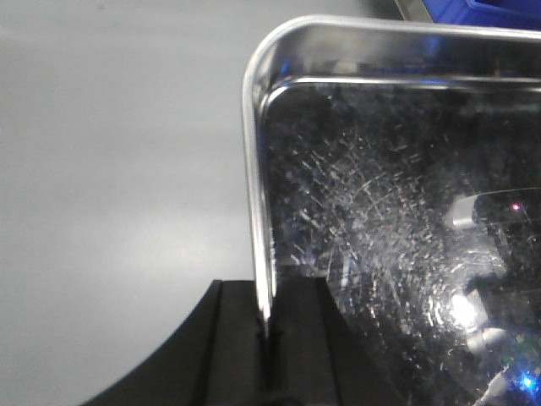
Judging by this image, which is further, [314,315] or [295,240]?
[295,240]

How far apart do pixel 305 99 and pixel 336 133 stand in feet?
0.07

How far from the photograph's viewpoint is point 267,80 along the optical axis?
172 millimetres

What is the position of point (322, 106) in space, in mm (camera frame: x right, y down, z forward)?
(27, -33, 181)

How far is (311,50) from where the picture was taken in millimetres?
165

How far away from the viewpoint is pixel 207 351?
82 millimetres

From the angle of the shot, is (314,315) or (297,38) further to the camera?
(297,38)

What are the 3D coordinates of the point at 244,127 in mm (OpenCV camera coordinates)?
(-5, -20, 149)

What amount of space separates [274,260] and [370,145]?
66mm

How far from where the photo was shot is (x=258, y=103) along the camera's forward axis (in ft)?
0.55

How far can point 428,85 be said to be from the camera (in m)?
0.19

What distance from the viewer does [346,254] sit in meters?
0.16

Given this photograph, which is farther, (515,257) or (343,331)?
(515,257)

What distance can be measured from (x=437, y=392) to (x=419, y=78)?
0.13 m

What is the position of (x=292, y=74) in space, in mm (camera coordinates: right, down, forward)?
(14, -46, 178)

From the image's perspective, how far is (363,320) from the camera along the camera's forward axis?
0.16 m

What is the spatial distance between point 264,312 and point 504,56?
166 millimetres

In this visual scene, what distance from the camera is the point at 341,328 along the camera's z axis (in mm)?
90

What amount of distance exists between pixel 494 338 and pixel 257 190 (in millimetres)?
115

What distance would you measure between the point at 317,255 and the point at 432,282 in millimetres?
48

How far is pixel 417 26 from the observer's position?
6.47 inches
